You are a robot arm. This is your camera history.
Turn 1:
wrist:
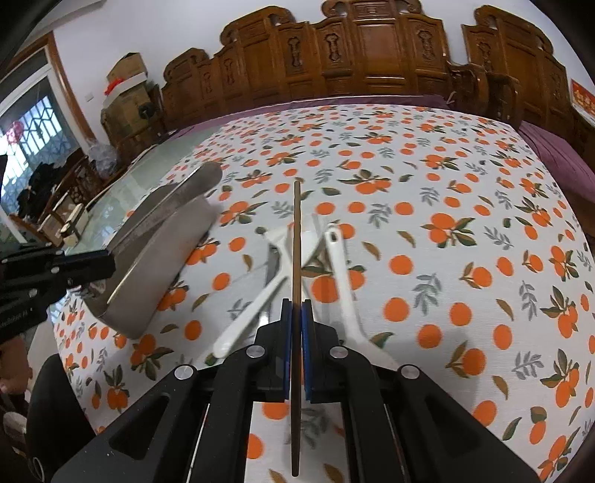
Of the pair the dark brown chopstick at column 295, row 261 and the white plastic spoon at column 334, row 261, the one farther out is the white plastic spoon.
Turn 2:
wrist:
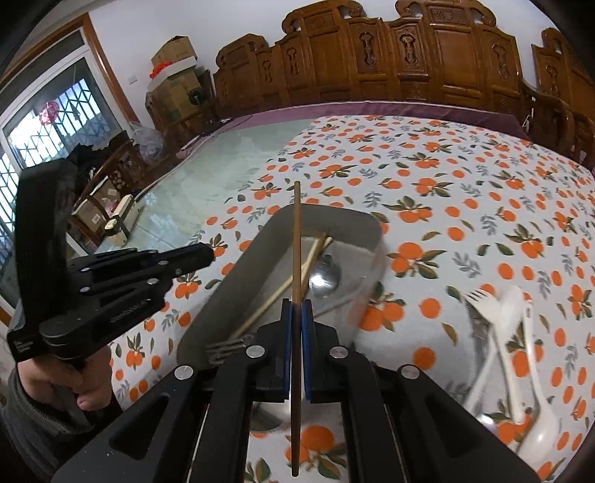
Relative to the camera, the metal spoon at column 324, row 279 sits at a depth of 22cm.
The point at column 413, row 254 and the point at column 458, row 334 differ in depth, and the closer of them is the point at column 458, row 334.
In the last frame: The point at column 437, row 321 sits 17cm from the camera.
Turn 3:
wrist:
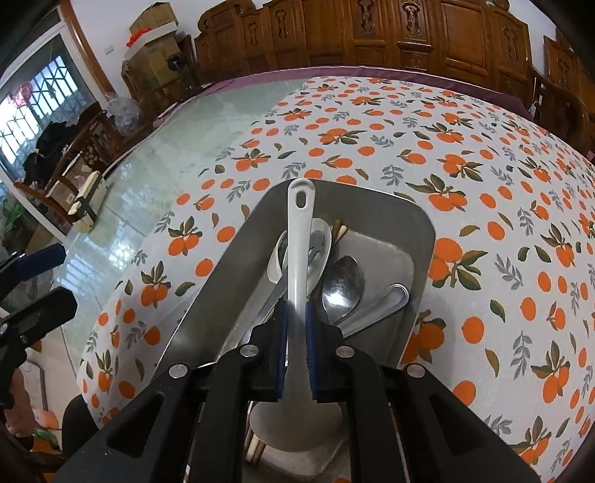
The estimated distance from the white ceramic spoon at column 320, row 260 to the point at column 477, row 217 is 16cm.
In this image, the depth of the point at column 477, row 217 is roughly 17cm.
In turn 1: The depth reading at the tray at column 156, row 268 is 22cm.
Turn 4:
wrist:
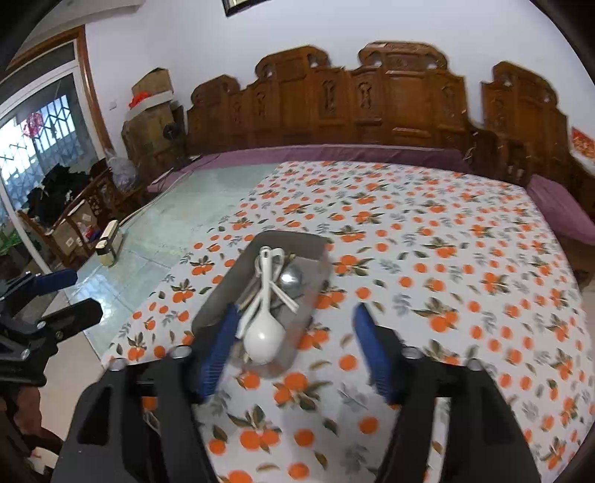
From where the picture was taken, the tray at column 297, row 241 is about 37cm away.
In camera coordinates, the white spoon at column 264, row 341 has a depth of 25cm.
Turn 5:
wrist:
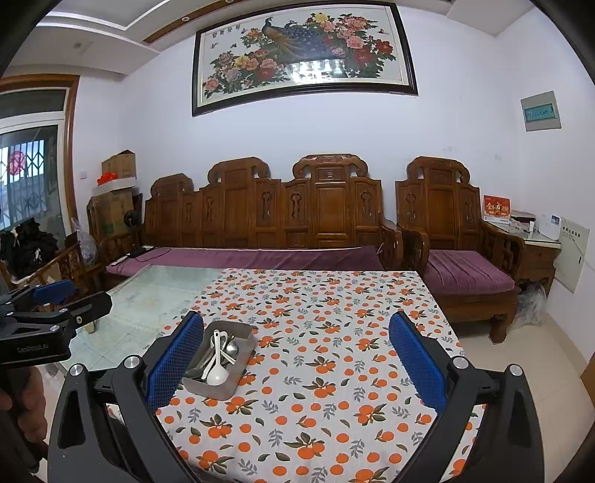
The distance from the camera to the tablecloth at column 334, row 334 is 57cm.
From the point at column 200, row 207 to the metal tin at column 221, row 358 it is 154cm.
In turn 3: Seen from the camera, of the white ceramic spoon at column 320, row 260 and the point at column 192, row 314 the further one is the white ceramic spoon at column 320, row 260.
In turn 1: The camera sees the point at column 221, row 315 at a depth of 19cm.
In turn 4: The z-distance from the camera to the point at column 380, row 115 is 106cm.
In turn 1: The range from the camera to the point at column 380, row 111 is 43cm.
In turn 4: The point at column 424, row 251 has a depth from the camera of 34cm.
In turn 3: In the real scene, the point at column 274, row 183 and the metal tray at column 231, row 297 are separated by 15cm, point to point.
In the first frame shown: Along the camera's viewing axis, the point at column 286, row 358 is 8cm out.
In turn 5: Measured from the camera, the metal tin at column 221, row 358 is 48cm away.
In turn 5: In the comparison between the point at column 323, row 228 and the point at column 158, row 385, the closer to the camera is the point at column 158, row 385.
